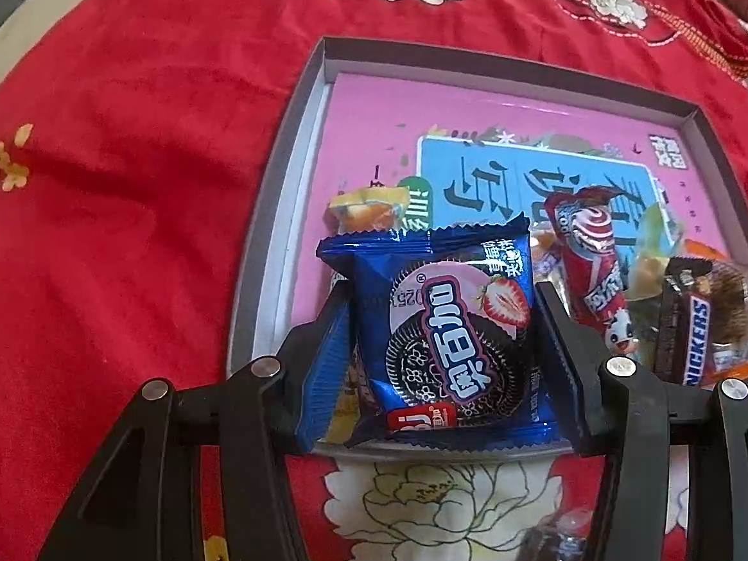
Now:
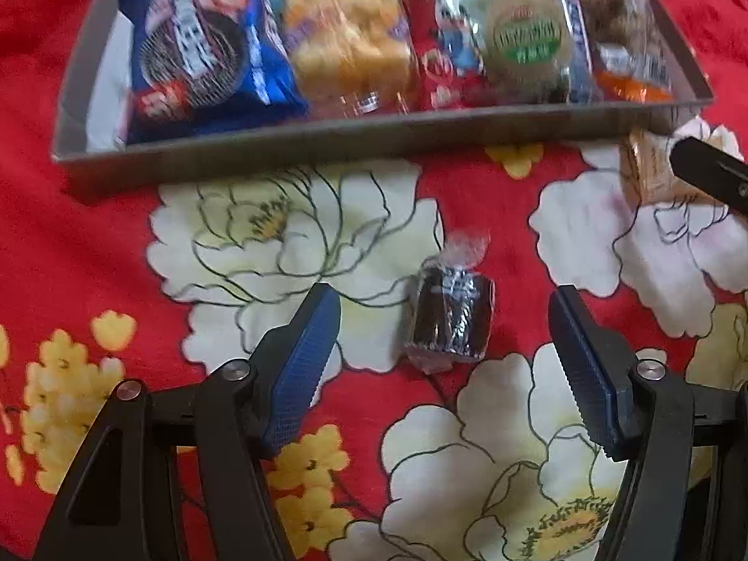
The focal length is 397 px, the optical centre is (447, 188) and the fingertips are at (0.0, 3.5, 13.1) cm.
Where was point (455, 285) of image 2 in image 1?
[567, 547]
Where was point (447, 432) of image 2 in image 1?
out of view
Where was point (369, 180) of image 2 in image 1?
[518, 468]
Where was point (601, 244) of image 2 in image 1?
[674, 497]
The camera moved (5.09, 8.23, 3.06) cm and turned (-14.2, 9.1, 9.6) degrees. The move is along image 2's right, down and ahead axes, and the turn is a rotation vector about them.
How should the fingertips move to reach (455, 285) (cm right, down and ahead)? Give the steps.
Match in image 1: (567, 547)
Lens distortion: too large to triangulate
Depth by eye: about 12.4 cm
Right of the camera = (x - centre x) * depth / focal length = (455 - 447) * 12.4 / 397 = 0.2 cm
Down from the camera = (y - centre y) * depth / focal length = (285 - 188) * 12.4 / 397 = 3.0 cm
Offset = (right, down, depth) - fingertips = (0.2, 3.0, 12.4) - (0.0, 3.5, 13.1) = (0.2, -0.5, -0.7) cm
Between the fingers? yes
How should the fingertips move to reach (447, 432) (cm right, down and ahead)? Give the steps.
Match in image 1: out of view, so can't triangulate
Depth by eye: about 11.8 cm
Right of the camera: about 0.0 cm
Down from the camera: about 8.4 cm
Offset = (right, down, depth) - fingertips = (0.0, 8.4, 11.8) - (0.0, 3.5, 13.1) = (0.0, 4.9, -1.3) cm
Between the fingers? no
